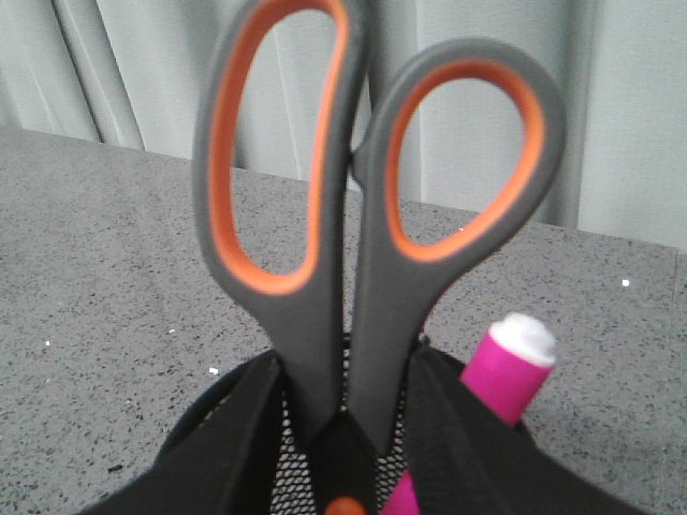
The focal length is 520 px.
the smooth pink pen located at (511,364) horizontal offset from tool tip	32 millimeters right
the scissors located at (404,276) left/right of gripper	right
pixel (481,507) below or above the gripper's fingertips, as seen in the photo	below
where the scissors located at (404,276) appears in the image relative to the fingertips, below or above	above
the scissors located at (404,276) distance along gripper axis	10 millimeters
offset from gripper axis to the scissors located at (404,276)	12 millimeters right, 23 millimeters up
